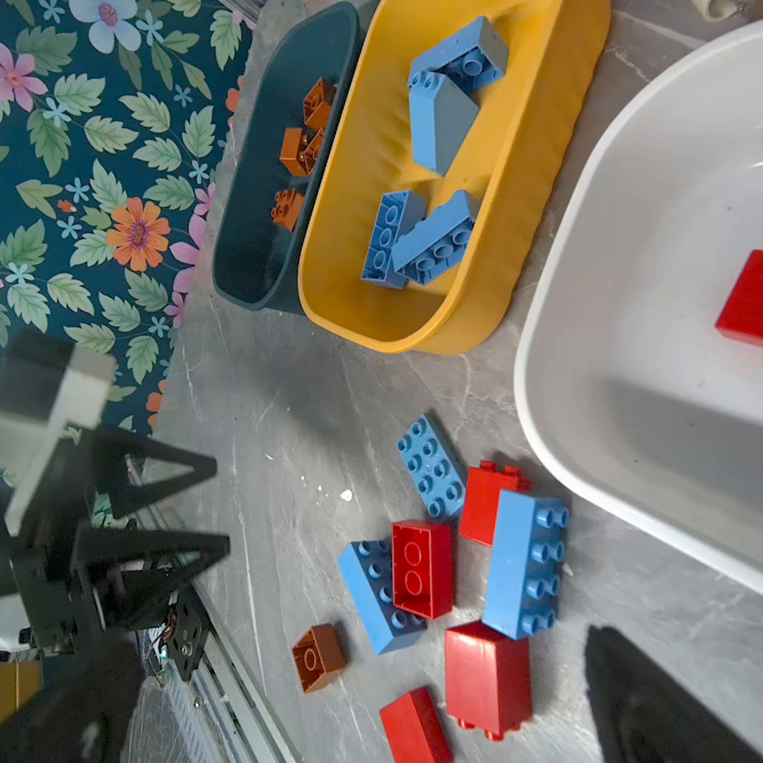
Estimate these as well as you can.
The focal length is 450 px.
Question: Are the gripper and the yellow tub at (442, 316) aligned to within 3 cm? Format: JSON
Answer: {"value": false}

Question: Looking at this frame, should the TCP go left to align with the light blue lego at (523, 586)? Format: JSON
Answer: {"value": false}

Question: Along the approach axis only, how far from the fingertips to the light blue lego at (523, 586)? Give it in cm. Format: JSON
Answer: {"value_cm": 9.4}

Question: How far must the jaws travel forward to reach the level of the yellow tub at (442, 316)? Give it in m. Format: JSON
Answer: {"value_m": 0.165}

